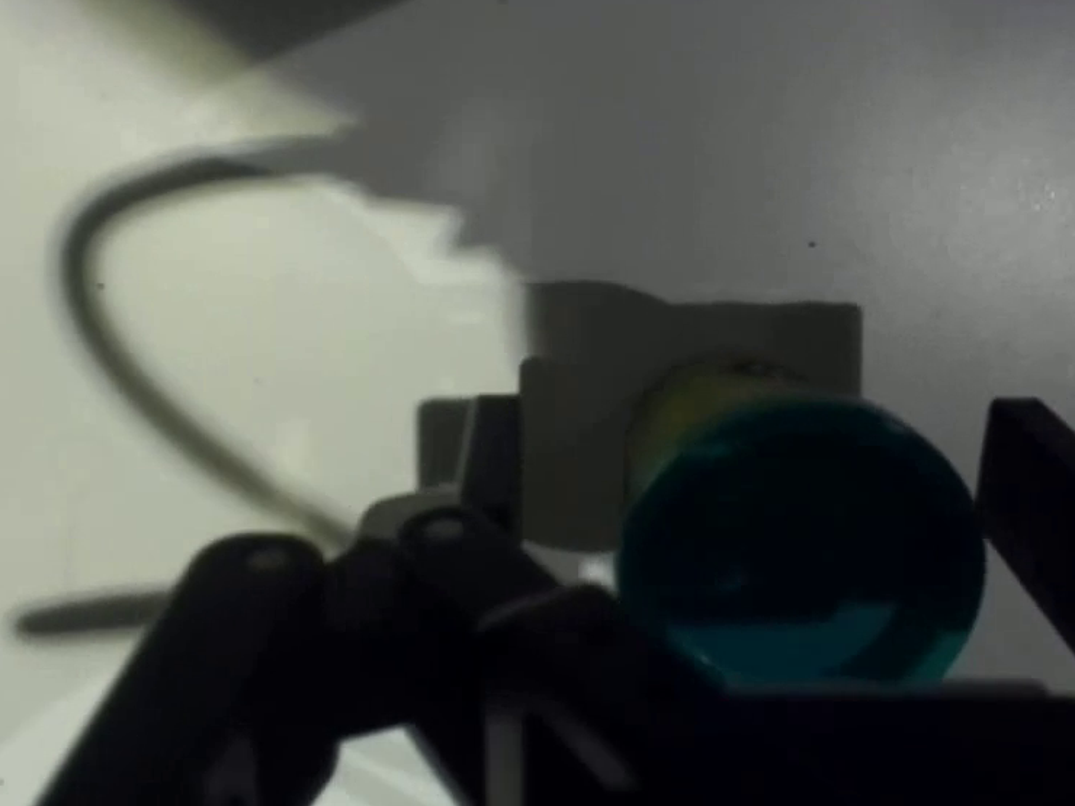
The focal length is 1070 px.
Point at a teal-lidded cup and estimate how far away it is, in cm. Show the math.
Position in the image: (802, 542)
Edge pixels: (625, 513), (983, 547)
Apparent size = sqrt((983 - 625)**2 + (547 - 513)**2) = 360 px
Actual size ~ 5.1 cm
Depth = focal length * actual size / apparent size = 1070 * 5.1 / 360 = 15.2 cm
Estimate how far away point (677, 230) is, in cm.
19.1
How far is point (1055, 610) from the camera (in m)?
0.14
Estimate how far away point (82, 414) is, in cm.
19.4
